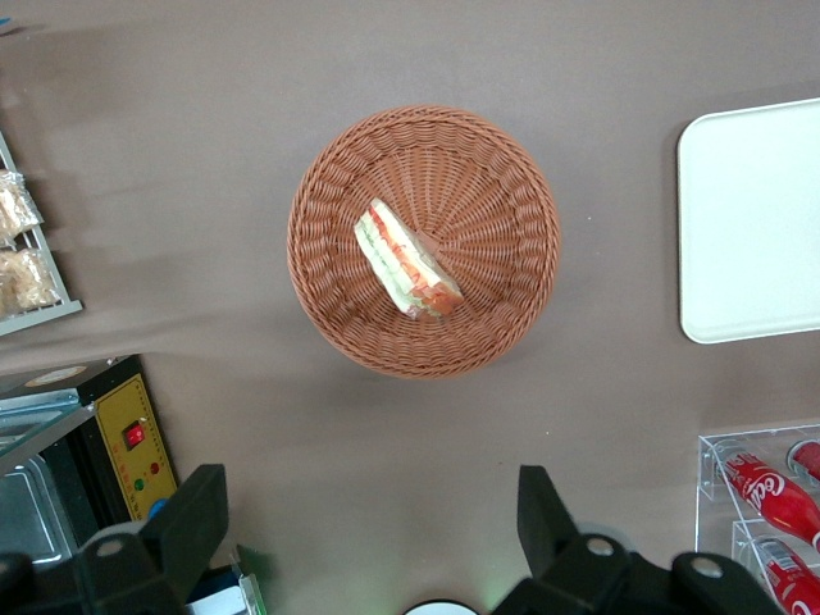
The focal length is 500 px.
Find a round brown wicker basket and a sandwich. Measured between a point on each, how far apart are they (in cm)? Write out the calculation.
Round brown wicker basket: pixel (319, 294), depth: about 56.1 cm
Sandwich: pixel (406, 260), depth: about 48.4 cm
Gap across the image: about 10.3 cm
Depth gap = 56.1 - 48.4 = 7.7 cm
Straight-line distance = sqrt(gap across the image^2 + depth gap^2) = sqrt(10.3^2 + 7.7^2) = 12.9 cm
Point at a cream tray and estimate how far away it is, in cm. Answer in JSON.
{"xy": [748, 217], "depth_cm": 57.2}
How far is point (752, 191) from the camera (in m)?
0.565
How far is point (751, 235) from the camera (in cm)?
57.6
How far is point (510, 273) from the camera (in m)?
0.573
